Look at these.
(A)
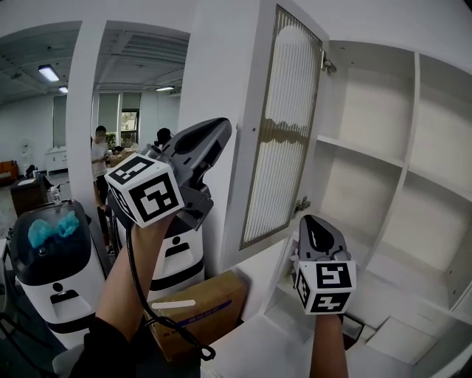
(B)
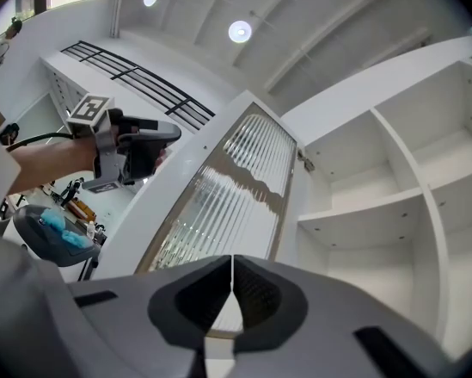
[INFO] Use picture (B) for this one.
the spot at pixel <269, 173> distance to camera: 30 cm
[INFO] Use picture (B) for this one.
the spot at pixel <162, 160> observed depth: 22 cm
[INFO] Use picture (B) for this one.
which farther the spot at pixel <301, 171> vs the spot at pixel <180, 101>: the spot at pixel <180, 101>
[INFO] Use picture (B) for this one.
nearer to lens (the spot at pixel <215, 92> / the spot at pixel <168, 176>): the spot at pixel <168, 176>
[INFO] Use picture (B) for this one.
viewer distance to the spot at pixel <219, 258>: 9 cm
